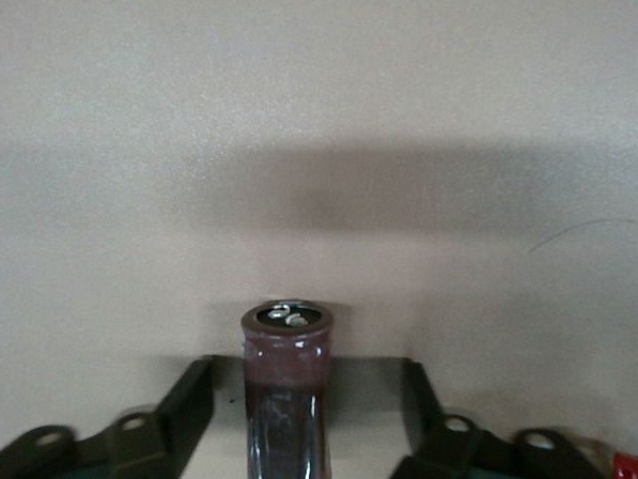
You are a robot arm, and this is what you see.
**what's the in-plane offset to the dark cylindrical capacitor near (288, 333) from the tool tip's line**
left: 3 mm; up: 37 mm

**What distance separates the dark cylindrical capacitor from the camera?**
approximately 123 mm

